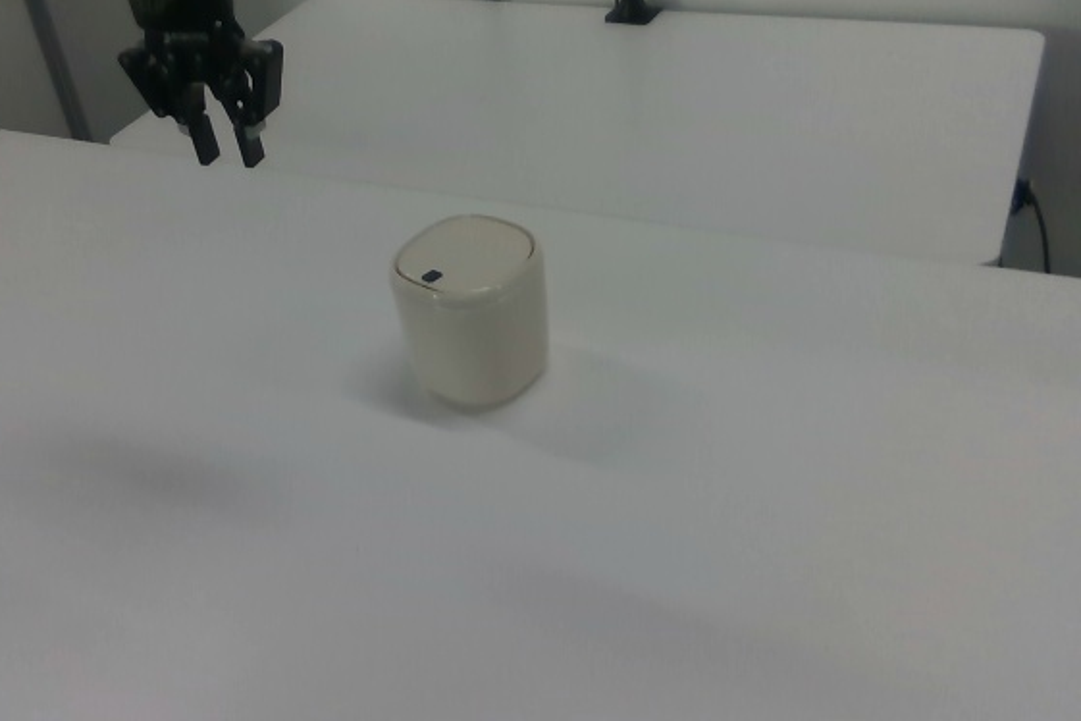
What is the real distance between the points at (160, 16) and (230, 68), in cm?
6.7
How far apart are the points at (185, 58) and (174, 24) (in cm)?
4.8
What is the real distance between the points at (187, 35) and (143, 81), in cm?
6.8
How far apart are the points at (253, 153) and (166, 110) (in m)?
0.078
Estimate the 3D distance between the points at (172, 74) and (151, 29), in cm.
5.0
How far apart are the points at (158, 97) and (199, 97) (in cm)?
3.2
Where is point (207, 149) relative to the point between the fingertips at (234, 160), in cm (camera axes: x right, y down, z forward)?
-2.2, -0.9, -0.1
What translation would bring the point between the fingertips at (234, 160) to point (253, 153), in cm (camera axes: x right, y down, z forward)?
2.0, -0.4, -2.2
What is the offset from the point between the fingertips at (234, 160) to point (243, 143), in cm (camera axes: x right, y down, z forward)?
1.3, -1.1, -3.0
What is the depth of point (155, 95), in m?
0.929
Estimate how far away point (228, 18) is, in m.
0.873
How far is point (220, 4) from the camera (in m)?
0.864
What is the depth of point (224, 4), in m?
0.868
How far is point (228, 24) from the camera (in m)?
0.874
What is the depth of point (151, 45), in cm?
90.3
